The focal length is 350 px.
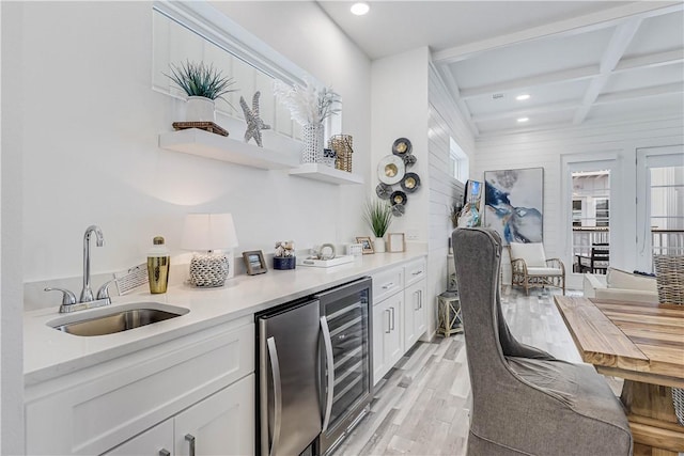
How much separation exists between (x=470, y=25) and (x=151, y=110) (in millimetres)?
2956

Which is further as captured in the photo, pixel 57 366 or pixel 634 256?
pixel 634 256

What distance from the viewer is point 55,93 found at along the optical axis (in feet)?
4.22

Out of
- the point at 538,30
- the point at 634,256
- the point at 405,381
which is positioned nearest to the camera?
the point at 405,381

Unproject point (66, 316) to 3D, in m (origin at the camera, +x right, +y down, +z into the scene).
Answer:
(-0.92, 0.30, 1.15)

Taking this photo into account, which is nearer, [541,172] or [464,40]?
[464,40]

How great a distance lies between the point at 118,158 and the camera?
1483mm

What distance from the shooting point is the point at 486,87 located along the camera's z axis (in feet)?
15.1

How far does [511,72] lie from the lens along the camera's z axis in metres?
4.19

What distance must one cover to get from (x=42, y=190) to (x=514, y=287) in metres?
6.56

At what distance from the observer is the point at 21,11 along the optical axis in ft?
1.73

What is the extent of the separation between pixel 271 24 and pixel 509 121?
16.3 feet

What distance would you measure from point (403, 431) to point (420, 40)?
3412 millimetres

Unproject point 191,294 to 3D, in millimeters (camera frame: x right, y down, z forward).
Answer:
(-646, 285, 1487)

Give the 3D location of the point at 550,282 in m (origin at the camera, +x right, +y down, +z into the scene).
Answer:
(3.50, 0.91, 5.80)

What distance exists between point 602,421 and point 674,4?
11.4 feet

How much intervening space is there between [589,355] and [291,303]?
42.0 inches

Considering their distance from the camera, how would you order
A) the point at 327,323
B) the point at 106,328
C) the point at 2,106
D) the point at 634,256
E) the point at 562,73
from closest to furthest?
the point at 2,106, the point at 106,328, the point at 327,323, the point at 562,73, the point at 634,256

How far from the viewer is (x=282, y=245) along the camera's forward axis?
7.66 ft

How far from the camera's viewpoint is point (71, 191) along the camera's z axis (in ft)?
4.35

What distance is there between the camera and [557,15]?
3.09 meters

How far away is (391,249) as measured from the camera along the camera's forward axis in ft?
11.6

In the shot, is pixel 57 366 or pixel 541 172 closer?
pixel 57 366
